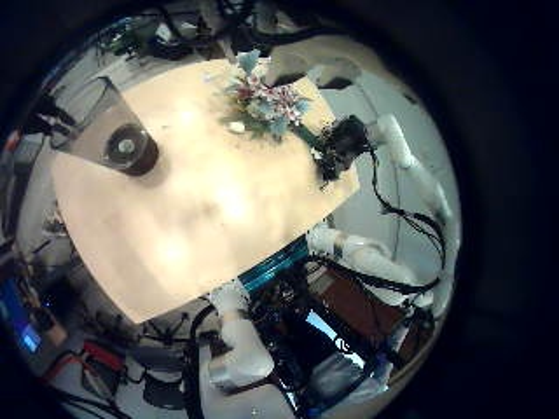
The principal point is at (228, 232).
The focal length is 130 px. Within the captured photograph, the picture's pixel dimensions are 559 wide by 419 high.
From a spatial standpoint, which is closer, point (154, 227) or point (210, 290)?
point (154, 227)

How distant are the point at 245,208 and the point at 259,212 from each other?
0.151 ft

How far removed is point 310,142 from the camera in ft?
1.174

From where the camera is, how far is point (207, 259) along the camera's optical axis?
384 millimetres

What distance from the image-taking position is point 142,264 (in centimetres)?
34.7

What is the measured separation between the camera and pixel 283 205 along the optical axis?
0.397 meters

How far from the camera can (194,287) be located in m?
0.396

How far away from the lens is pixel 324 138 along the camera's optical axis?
1.052ft

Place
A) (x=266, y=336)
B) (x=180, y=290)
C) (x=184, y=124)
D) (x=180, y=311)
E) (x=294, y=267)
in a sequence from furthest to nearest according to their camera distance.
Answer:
1. (x=180, y=311)
2. (x=266, y=336)
3. (x=294, y=267)
4. (x=180, y=290)
5. (x=184, y=124)

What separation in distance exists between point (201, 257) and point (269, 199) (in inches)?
10.66

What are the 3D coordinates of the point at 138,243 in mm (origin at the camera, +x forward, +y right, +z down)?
(333, -256, 33)

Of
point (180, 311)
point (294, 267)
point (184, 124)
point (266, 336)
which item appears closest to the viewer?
point (184, 124)

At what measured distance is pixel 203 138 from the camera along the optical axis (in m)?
0.309

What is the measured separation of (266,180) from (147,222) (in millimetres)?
365

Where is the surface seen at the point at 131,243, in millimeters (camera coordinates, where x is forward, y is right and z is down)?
(328, -279, 33)

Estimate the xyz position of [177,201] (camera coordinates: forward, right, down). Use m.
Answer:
(0.333, -0.135, -0.083)

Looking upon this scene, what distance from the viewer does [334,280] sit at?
1366mm

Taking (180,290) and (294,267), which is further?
(294,267)

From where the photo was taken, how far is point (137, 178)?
29.6 centimetres

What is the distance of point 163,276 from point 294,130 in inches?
25.67

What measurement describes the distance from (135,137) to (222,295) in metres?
0.491

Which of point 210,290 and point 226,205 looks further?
point 210,290

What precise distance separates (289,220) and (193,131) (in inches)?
15.84
